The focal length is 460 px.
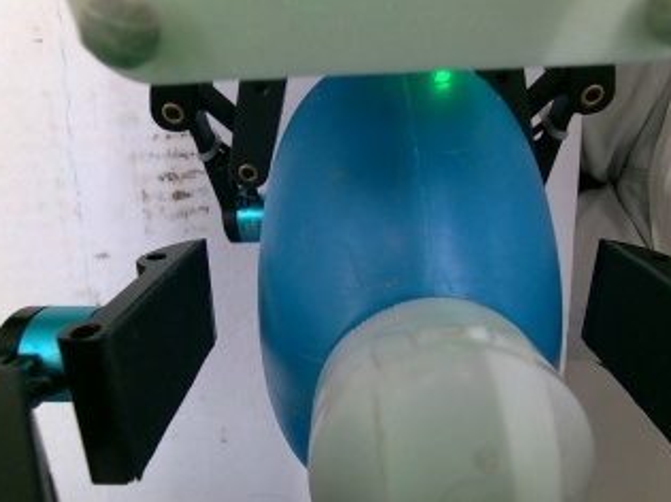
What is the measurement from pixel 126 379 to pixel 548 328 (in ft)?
0.229

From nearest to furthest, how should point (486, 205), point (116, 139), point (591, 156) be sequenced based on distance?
point (486, 205) < point (116, 139) < point (591, 156)

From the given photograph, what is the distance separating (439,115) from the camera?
0.251 ft

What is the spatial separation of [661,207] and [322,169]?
0.403 meters

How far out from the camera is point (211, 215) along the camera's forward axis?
28.0 cm

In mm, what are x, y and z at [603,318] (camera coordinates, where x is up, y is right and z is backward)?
(-14, 56, -93)

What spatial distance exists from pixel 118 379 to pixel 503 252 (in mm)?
63

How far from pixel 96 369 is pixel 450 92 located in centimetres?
7.0

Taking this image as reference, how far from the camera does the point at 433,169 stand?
0.246 ft

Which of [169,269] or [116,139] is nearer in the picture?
[169,269]

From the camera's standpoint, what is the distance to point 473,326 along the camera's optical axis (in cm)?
6.3

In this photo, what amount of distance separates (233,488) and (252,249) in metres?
0.160

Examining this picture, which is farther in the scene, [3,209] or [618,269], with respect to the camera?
[3,209]

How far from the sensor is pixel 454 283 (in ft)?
0.240

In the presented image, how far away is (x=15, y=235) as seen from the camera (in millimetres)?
283

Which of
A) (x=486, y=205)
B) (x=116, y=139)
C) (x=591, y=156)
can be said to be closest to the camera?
(x=486, y=205)

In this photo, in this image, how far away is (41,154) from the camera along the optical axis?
27.6 cm

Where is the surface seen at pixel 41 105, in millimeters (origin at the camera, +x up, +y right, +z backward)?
(84, -168, -272)

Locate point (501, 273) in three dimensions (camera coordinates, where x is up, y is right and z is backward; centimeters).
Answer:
(-0.4, 2.8, -7.6)

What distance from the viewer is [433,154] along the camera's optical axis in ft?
0.248

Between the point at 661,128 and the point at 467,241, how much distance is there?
409mm

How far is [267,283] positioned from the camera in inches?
3.34

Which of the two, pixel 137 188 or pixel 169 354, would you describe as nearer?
pixel 169 354
